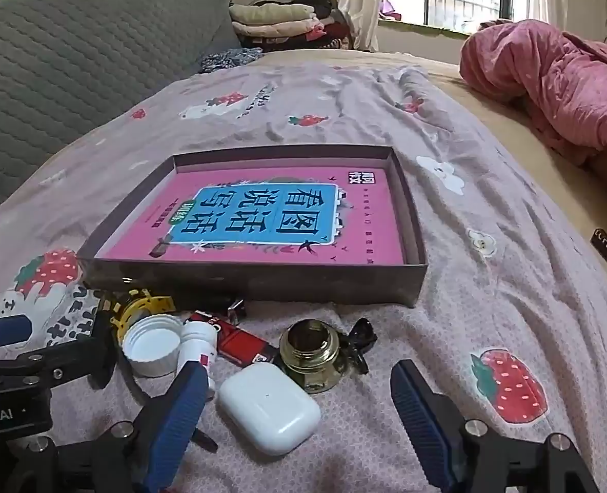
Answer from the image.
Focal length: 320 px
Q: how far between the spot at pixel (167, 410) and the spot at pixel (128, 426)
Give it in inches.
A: 0.5 inches.
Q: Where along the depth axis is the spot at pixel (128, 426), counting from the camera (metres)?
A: 0.067 metres.
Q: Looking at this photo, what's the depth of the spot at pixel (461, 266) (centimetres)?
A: 25.5 centimetres.
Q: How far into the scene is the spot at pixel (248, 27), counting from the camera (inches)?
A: 62.0 inches.
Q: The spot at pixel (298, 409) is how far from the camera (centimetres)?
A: 15.6 centimetres.
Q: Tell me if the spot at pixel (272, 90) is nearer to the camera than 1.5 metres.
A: Yes.
